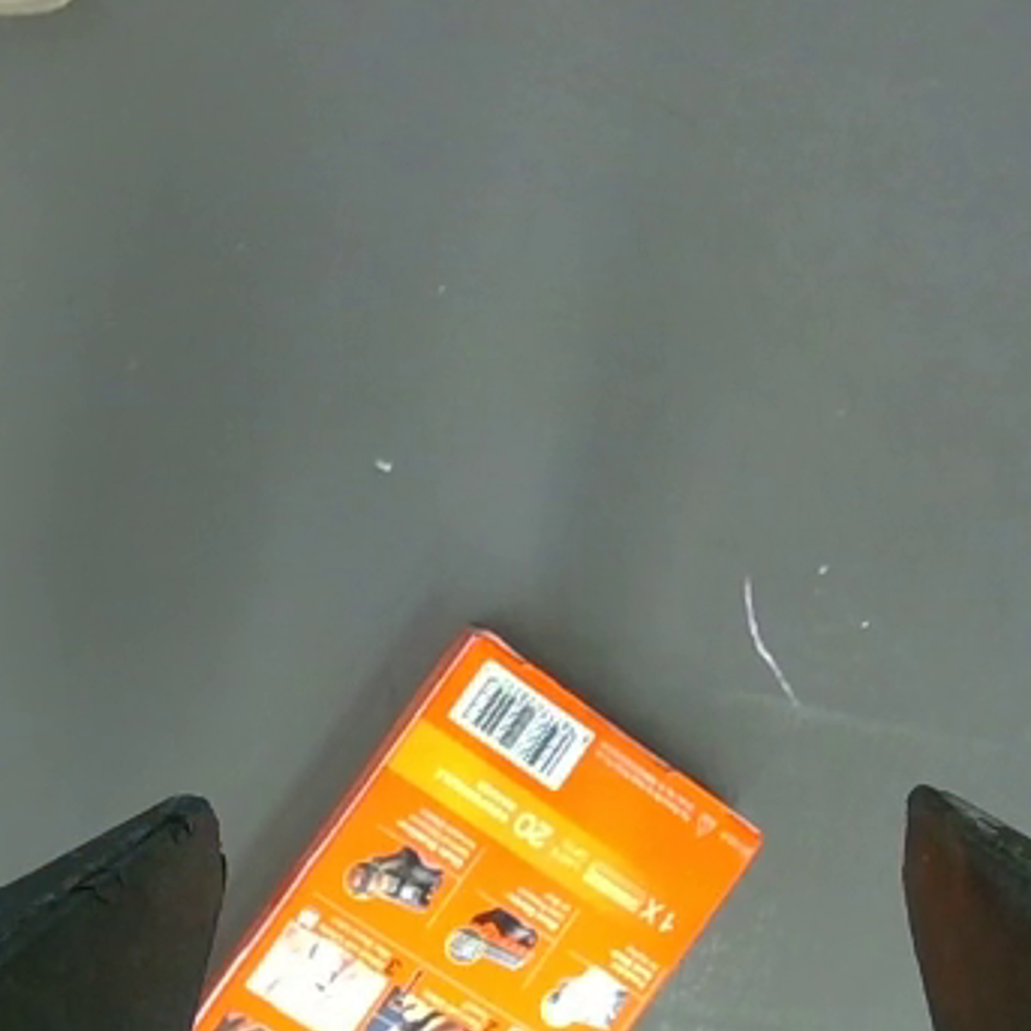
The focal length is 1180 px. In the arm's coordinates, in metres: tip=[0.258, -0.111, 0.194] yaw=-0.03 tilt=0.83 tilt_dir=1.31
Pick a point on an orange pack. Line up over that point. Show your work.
Orange pack: pixel (518, 873)
Where the gripper would land: (416, 705)
Gap right in the picture ~ 0.026 m
Gap up in the picture ~ -0.044 m
Picture right, in the arm's axes = (cos(yaw), sin(yaw)) = (cos(-0.03), sin(-0.03)) = (1.000, -0.030)
Picture up, in the arm's axes = (-sin(yaw), cos(yaw)) = (0.030, 1.000)
Move = gap right * picture right + gap up * picture up = 0.026 * (1.000, -0.030) + (-0.044) * (0.030, 1.000) = (0.025, -0.045) m
Target = tip + move = (0.258, -0.111) + (0.025, -0.045) = (0.283, -0.156) m
Distance to move = sqrt(0.025**2 + (-0.045)**2) = 0.051 m
Lined up already (within 0.02 m)? 0.051 >= 0.02, so no
